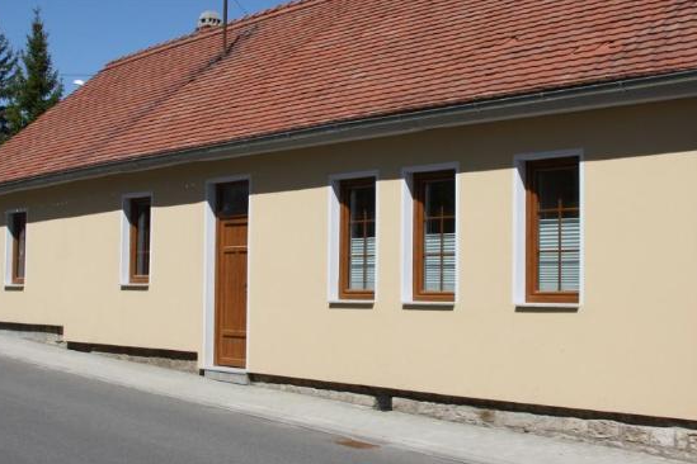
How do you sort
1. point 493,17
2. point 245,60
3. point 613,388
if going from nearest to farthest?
1. point 613,388
2. point 493,17
3. point 245,60

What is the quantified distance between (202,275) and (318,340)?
2.89 meters

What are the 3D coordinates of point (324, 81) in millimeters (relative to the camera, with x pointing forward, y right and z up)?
(15368, -333, 2107)

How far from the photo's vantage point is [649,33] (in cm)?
1096

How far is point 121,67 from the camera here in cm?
2545

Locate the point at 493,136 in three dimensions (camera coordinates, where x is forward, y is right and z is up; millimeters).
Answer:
(11924, 1587, 1051)

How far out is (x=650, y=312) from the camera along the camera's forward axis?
406 inches

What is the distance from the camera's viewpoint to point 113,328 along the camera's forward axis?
18500 millimetres

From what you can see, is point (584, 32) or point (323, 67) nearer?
point (584, 32)

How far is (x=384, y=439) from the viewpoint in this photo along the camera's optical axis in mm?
11215

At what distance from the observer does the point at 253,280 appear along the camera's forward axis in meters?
15.3

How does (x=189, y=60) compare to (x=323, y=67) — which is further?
(x=189, y=60)

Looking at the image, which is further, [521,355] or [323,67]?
[323,67]

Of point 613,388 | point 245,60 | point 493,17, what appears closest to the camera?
point 613,388

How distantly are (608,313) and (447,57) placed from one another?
4.31 metres

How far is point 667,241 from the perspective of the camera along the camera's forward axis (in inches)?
403

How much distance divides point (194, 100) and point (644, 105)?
9.68 metres

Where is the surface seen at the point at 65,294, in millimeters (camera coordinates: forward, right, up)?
(20087, -5094, -1133)

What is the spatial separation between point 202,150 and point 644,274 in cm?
739

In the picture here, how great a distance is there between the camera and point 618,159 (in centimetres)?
1067

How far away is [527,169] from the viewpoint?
38.4ft

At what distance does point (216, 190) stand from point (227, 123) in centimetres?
102

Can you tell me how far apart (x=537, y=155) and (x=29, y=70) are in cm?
5247
